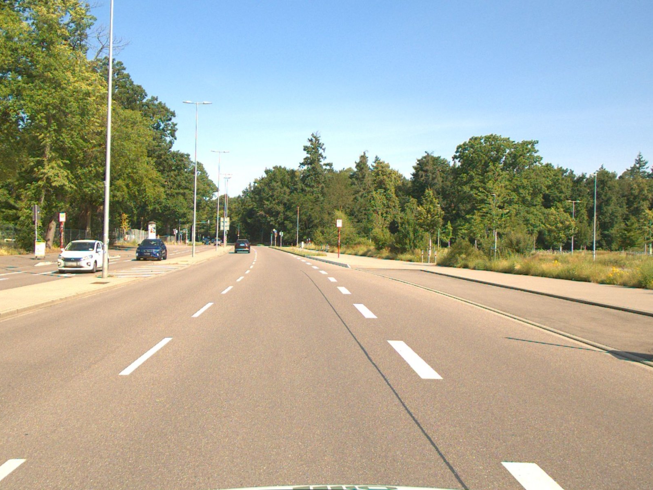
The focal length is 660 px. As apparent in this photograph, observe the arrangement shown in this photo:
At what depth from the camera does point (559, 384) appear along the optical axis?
23.8 ft

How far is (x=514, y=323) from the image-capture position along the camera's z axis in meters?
12.7

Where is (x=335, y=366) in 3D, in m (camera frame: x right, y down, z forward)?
(0.11, 1.39, 7.96)

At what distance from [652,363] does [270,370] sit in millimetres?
5020

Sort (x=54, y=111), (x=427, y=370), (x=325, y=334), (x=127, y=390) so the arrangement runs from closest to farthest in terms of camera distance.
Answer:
(x=127, y=390)
(x=427, y=370)
(x=325, y=334)
(x=54, y=111)

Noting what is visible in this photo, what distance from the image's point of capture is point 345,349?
9.20 metres

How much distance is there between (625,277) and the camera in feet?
83.3

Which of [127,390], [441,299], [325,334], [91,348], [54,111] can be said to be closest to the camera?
[127,390]

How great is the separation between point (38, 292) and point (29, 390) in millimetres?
11535

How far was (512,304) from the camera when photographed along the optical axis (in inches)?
631

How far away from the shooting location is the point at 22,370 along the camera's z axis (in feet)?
24.8

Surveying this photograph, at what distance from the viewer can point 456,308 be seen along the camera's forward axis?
15.2 metres

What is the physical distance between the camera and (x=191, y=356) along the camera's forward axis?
8.55m

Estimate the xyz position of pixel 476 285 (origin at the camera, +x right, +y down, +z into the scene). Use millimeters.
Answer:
(5207, 1337, 22950)

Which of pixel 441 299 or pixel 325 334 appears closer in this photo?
pixel 325 334

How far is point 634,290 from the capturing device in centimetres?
2039

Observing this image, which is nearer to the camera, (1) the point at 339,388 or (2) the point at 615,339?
(1) the point at 339,388

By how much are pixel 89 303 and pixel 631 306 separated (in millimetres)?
12755

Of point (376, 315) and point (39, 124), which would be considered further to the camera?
point (39, 124)

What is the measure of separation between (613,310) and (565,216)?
6184cm

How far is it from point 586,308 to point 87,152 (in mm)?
52372

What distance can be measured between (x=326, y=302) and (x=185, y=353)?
7.35 metres

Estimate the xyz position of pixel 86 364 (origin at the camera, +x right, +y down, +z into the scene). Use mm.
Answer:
(-2943, 1397, 8018)
